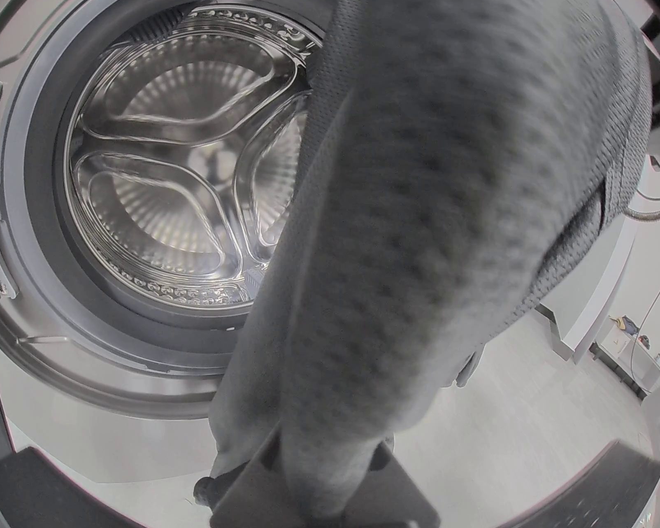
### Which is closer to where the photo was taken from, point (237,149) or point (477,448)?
point (237,149)

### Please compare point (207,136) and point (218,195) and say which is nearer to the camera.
point (207,136)

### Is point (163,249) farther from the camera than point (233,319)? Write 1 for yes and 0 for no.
1

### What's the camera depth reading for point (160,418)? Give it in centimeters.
13.9 cm

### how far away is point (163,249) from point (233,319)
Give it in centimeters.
25.3 cm

